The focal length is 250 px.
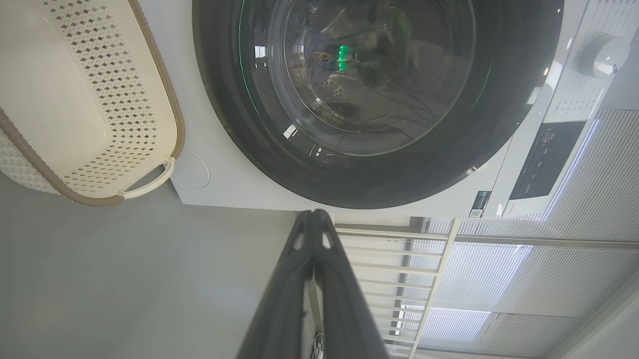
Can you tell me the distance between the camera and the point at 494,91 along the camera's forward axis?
12.40 inches

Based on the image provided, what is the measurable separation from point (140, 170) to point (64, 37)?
22.9 cm

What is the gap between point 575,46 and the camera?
0.29 meters

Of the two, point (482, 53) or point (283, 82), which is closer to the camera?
point (482, 53)

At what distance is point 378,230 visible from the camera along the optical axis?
1655 mm

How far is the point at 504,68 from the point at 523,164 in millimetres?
185

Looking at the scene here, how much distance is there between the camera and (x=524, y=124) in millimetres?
356

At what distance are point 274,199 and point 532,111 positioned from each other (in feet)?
1.52

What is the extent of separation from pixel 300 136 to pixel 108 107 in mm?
336

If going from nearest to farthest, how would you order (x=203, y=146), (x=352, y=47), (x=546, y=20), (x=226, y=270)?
(x=546, y=20) → (x=352, y=47) → (x=203, y=146) → (x=226, y=270)

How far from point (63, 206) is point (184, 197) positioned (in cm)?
22.3

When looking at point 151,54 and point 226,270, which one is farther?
point 226,270

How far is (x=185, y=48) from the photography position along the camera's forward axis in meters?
0.37

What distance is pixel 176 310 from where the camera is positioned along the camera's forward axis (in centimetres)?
58.1

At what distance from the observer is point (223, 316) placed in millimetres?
790

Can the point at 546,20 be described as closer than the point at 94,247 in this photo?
Yes

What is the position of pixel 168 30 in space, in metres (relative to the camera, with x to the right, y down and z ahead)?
(-0.230, -0.222, 0.360)

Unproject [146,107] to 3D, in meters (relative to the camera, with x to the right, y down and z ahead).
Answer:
(-0.295, -0.116, 0.408)

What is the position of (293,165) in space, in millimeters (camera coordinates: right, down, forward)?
(-43, -16, 414)

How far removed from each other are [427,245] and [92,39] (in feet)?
5.79

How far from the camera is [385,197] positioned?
0.41m

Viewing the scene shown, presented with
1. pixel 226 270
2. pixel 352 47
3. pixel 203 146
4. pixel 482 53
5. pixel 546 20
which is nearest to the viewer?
pixel 546 20

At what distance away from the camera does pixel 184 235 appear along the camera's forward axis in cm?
61.1
